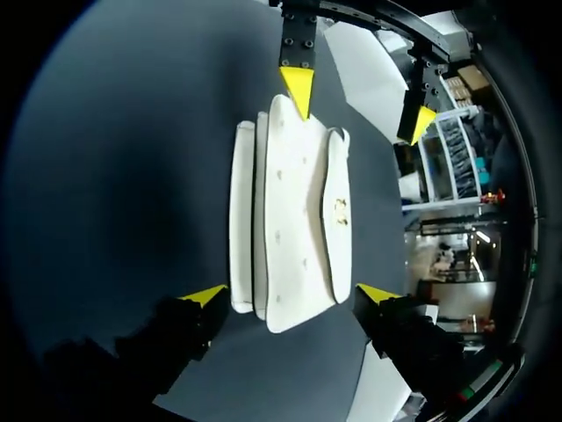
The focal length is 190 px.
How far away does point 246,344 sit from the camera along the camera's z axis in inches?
6.49

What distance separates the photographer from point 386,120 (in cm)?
42.4

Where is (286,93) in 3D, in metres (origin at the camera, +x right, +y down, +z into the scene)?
(-0.006, -0.188, 0.235)

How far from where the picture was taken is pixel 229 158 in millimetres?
173

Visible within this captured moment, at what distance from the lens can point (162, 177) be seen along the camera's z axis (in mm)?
129

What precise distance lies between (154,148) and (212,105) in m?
0.08

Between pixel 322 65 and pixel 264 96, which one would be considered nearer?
pixel 264 96

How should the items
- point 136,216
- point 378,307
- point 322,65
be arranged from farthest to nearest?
point 322,65 > point 136,216 > point 378,307

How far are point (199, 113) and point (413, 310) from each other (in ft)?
0.74

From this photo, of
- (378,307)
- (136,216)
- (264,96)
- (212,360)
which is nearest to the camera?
(378,307)

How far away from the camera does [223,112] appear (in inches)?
6.62

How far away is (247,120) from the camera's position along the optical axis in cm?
18.8

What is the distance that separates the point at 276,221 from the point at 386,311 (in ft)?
0.30

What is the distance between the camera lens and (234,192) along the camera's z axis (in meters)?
0.17

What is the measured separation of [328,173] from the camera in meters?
0.17

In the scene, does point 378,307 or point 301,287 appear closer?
point 378,307

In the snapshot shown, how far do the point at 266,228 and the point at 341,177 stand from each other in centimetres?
11.3

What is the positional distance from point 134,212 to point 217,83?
0.16 m

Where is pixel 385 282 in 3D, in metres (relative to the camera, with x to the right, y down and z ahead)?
(0.238, 0.161, 0.408)

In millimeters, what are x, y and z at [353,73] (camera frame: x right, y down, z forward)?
(155, -358, 337)

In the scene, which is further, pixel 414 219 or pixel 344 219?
pixel 414 219

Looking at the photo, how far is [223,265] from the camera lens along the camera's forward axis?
162 mm

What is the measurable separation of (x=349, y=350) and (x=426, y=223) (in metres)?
2.42
